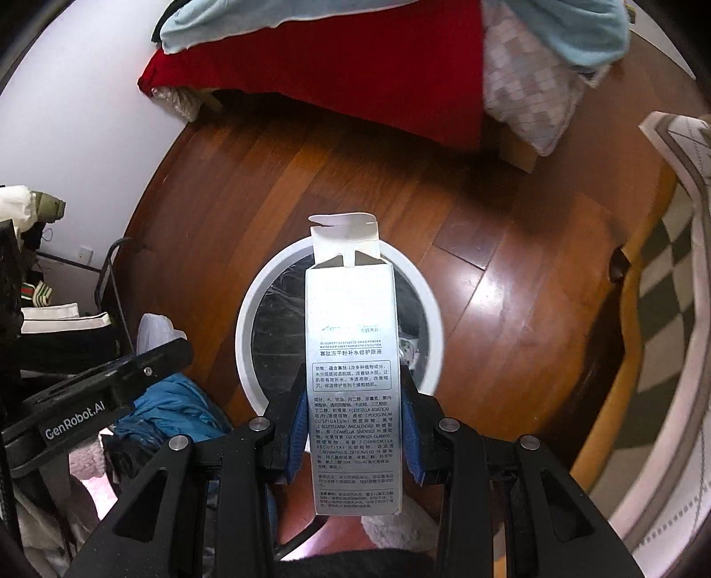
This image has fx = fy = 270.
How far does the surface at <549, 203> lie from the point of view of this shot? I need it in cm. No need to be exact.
It's about 44cm away.
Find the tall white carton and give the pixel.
<350, 355>
